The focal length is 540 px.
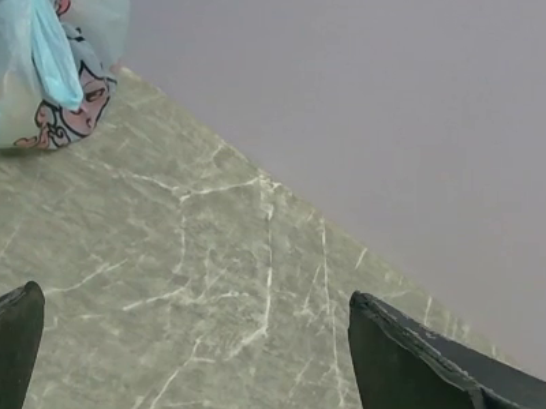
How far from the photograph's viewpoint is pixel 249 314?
60.3cm

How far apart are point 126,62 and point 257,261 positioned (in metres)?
0.32

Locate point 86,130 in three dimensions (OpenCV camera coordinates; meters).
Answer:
(-0.209, -0.084, 0.587)

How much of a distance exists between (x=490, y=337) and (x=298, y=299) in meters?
0.45

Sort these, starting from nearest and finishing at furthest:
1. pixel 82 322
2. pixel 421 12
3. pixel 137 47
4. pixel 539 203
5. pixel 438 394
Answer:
pixel 438 394 < pixel 82 322 < pixel 421 12 < pixel 137 47 < pixel 539 203

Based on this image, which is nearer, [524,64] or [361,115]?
[524,64]

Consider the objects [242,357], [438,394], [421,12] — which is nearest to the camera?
[438,394]

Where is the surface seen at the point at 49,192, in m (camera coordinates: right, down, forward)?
(-0.223, -0.012, 0.515)

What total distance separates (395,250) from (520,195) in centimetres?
19.1

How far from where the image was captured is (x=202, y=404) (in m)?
0.49

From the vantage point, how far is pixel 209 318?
56.1 cm

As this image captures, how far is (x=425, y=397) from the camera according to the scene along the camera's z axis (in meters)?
0.10

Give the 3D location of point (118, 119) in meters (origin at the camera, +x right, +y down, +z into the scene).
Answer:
(-0.190, -0.104, 0.644)

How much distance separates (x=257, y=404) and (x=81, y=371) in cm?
19.1

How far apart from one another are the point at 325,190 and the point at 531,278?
0.35 m

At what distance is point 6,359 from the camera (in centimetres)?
11.6

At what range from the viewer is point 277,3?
650mm

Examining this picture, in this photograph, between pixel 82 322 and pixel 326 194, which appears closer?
pixel 82 322

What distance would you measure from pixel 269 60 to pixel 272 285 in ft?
0.93

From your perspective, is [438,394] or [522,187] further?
[522,187]

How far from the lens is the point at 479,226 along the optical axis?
0.81 metres

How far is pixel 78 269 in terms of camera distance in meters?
0.49

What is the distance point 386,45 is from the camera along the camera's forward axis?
2.178 ft
